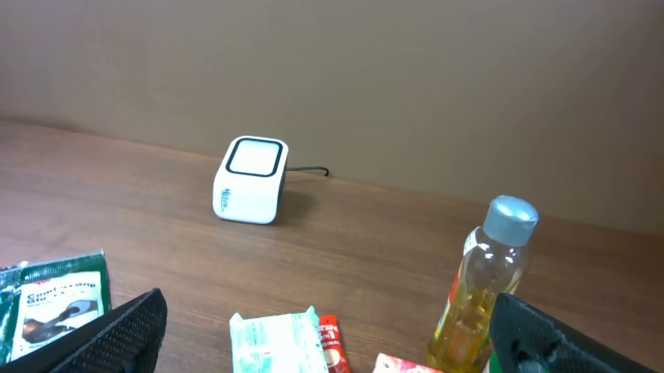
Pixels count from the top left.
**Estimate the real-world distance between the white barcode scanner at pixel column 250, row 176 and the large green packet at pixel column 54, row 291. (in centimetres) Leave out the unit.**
24.0

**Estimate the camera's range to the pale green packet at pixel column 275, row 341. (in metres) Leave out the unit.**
0.265

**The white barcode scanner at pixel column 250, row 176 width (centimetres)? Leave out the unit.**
9.3

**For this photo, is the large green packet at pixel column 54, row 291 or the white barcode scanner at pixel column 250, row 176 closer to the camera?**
large green packet

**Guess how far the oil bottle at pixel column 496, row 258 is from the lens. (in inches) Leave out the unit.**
9.2

